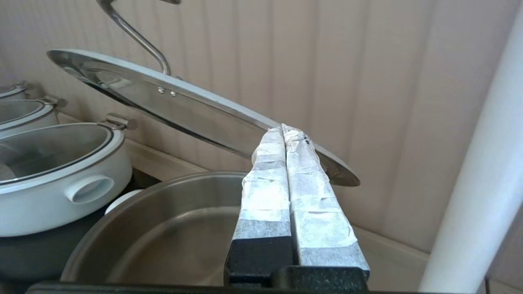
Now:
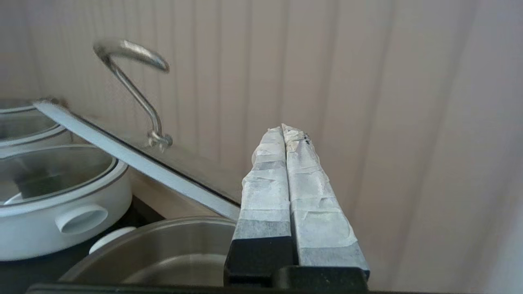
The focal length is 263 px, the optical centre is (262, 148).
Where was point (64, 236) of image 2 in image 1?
[76, 206]
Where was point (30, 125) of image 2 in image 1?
[7, 110]
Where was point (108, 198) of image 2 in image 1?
[112, 168]
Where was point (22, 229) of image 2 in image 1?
[31, 204]
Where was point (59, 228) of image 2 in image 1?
[70, 198]
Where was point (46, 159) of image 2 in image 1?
[36, 140]
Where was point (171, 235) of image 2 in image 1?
[182, 191]
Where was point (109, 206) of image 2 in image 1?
[113, 174]
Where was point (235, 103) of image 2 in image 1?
[228, 58]
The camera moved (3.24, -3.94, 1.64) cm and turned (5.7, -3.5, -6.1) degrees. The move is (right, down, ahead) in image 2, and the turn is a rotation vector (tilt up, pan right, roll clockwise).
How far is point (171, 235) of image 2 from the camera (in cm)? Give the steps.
In image 1: (182, 191)
Lens distortion: small
With the camera's turn undone = (182, 191) rotated by (-5.7, 3.5, 6.1) degrees = (192, 209)
Disparity in y = 209 - 235 = -26 px
Pixels from centre = 209 - 148 = 61 px
Depth = (focal length * move down - pixels from centre * move ahead) / disparity = (263 * (-3.94) - 61 * 1.64) / (-26) = (-1036.22 - 100.04) / (-26) = -1136.26 / (-26) = 43.7 cm
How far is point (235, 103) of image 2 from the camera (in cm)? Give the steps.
In image 1: (228, 58)
Lens distortion: small
With the camera's turn undone = (228, 58) rotated by (-5.7, 3.5, 6.1) degrees = (253, 85)
Disparity in x = 253 - 235 = 18 px
Pixels from centre = 253 - 262 = -9 px
Depth = (focal length * move right - pixels from centre * move ahead) / disparity = (263 * 3.24 - (-9) * 1.64) / 18 = (852.12 - (-14.76)) / 18 = 866.88 / 18 = 48.2 cm
